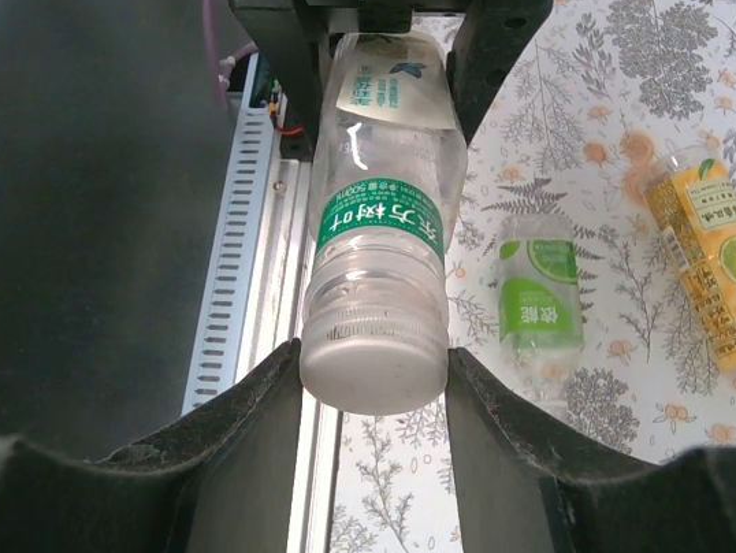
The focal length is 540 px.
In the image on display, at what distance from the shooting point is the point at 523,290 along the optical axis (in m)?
0.393

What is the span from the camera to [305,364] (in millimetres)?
133

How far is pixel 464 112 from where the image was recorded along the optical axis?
20.8 centimetres

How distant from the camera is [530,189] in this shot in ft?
1.591

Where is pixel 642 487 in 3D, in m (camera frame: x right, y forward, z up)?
(0.022, 0.043, -0.017)

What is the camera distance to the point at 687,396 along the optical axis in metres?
0.408

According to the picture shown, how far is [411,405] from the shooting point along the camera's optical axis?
144 millimetres

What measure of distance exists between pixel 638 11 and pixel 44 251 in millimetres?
632

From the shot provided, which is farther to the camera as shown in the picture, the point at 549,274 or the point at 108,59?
the point at 108,59

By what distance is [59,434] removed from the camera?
44.4cm

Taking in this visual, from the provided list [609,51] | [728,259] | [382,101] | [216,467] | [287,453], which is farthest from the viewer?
[609,51]

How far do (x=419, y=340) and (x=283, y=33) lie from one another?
116 mm

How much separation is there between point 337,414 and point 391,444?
5.0cm

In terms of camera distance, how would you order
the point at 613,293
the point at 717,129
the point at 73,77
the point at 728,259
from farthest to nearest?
1. the point at 73,77
2. the point at 717,129
3. the point at 613,293
4. the point at 728,259

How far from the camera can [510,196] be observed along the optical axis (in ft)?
1.588

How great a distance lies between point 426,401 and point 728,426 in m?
0.372

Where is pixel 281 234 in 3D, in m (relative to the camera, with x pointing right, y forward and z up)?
(-0.079, 0.492, 0.038)

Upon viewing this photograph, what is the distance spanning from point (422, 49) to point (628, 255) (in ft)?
1.058

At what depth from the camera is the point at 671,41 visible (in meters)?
0.529

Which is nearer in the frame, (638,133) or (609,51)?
(638,133)

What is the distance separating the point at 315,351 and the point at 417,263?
3.9 centimetres

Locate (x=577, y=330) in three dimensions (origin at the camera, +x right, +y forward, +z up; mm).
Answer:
(152, 385, -39)

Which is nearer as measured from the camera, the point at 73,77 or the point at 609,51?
the point at 609,51
